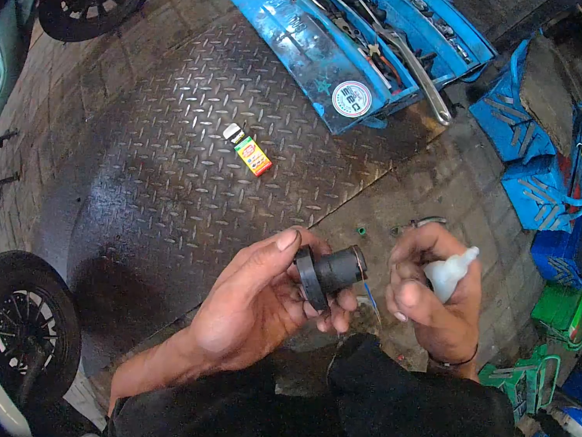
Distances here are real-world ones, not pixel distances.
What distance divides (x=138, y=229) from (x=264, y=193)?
32.3 centimetres

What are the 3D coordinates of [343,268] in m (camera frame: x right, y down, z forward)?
(0.034, 0.032, 0.149)

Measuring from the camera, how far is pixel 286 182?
1.629 feet

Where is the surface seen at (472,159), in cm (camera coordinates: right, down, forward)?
(49.3, -16.2, 50.3)

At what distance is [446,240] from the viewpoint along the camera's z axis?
6.04 inches

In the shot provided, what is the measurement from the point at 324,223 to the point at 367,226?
0.096 metres

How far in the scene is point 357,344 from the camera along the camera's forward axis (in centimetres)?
45.2

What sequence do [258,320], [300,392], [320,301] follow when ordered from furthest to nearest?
1. [300,392]
2. [258,320]
3. [320,301]

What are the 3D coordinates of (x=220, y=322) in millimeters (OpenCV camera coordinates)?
(-49, 70, 147)

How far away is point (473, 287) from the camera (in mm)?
140

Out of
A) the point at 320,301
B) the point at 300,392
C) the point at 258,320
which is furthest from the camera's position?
the point at 300,392

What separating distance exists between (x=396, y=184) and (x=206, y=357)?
0.498 metres

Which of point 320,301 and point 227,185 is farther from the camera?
point 227,185

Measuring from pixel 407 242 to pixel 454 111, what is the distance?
596 millimetres

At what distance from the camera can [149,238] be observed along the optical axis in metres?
0.496

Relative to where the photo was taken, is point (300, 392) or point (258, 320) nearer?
point (258, 320)

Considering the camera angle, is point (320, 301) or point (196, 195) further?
point (196, 195)

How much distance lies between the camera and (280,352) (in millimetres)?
504

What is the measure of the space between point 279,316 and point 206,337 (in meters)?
0.065

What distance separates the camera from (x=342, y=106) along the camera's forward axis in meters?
0.328

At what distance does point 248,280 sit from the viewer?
14.8 centimetres

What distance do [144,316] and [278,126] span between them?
558 millimetres

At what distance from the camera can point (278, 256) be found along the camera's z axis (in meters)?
0.148
